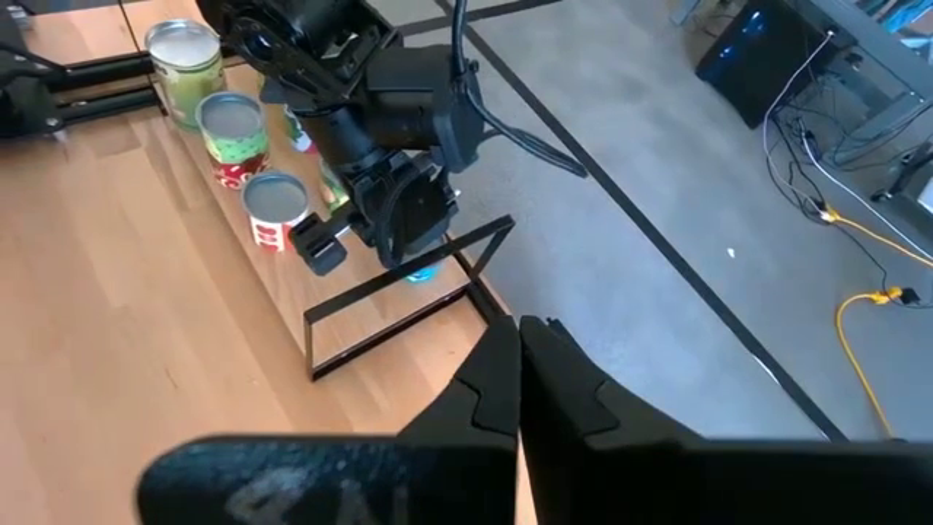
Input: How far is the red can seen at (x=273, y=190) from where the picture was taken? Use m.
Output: It's roughly 0.480 metres from the lens.
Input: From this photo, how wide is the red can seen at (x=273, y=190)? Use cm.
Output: 5.5 centimetres or so.
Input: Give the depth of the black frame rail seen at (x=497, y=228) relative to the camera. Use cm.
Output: Maybe 43.3 centimetres.
